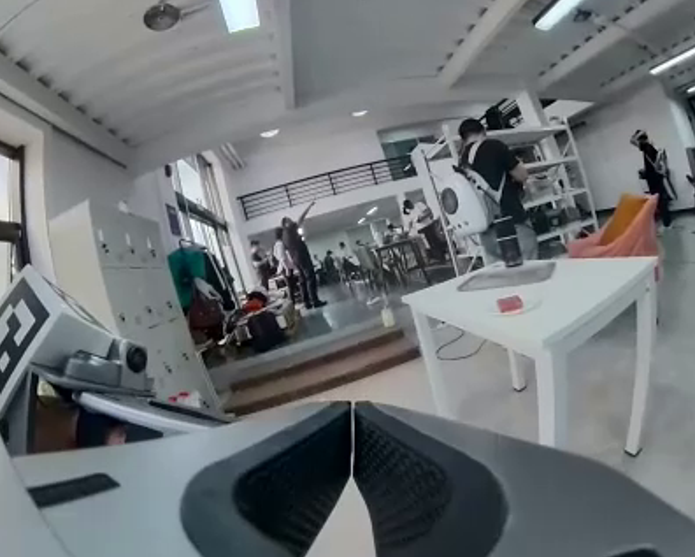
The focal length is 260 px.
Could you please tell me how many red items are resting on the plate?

Just one

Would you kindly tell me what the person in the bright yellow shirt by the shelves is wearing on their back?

The shirt is black; they're wearing a white backpack-like device.

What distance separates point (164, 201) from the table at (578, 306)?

~4.21 m

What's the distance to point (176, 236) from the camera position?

~3.32 m

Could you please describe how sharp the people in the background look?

The people in the background look soft and blurry, with little fine detail.

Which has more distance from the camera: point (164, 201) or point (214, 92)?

point (164, 201)

